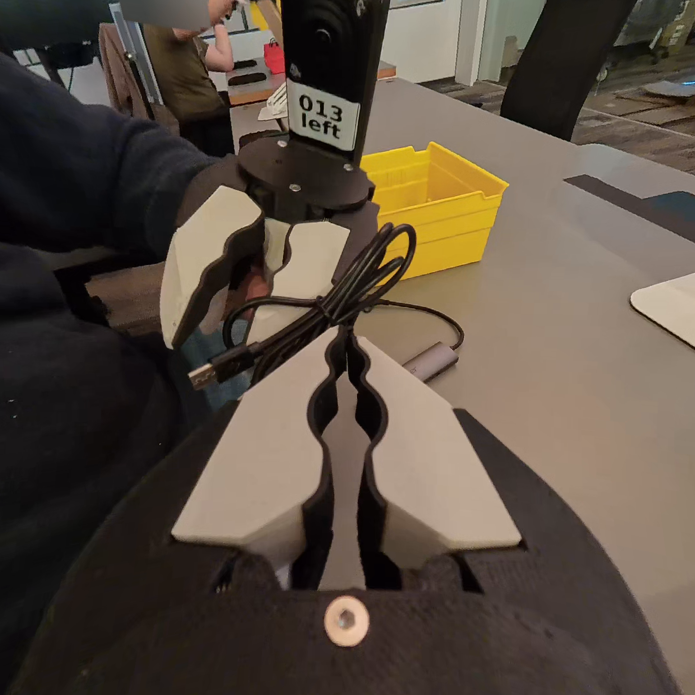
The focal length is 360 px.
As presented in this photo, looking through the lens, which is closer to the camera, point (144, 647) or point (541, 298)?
point (144, 647)

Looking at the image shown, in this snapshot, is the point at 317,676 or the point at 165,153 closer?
the point at 317,676

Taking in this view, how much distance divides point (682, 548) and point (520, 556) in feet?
0.907

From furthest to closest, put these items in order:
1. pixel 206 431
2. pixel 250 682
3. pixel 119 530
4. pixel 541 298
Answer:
1. pixel 541 298
2. pixel 206 431
3. pixel 119 530
4. pixel 250 682

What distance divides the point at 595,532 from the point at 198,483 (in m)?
0.286

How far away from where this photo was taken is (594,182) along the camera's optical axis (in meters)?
0.674

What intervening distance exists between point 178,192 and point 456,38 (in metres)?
5.797

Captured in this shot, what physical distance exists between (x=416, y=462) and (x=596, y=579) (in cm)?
3.5

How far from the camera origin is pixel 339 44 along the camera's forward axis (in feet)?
0.553

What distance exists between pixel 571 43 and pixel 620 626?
157.1 centimetres

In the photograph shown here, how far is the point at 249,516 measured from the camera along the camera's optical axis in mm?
65

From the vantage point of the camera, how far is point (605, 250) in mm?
507

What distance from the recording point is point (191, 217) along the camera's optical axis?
6.66 inches

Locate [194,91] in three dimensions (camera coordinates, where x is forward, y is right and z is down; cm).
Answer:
(188.9, -75.7, -125.2)

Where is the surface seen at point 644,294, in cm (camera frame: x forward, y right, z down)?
(42.3, 33.9, -5.7)

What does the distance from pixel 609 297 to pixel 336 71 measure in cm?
40.6

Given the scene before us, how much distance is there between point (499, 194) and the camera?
448 millimetres

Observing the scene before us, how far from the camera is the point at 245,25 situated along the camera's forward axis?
3843 millimetres

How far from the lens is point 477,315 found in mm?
433

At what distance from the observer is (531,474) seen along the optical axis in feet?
0.246

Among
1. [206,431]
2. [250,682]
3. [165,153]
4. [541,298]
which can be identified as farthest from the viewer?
[541,298]

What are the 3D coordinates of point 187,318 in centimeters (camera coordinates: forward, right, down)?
(14.1, -6.1, -1.0)

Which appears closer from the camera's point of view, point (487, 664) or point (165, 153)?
point (487, 664)
